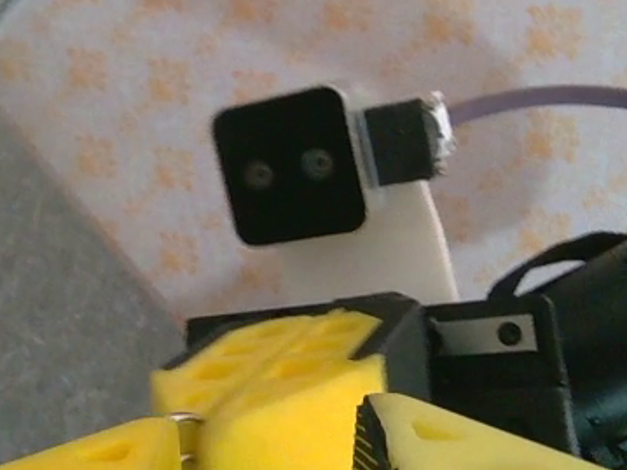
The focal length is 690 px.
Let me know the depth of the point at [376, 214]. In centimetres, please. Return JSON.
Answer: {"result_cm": 19.1}
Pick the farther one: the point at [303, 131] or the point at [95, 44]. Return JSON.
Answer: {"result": "point at [95, 44]"}
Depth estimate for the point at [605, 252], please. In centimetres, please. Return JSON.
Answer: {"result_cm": 25.3}
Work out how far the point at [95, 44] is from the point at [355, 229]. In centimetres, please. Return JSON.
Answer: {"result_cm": 60.1}
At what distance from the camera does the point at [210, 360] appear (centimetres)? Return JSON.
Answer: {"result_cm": 14.8}
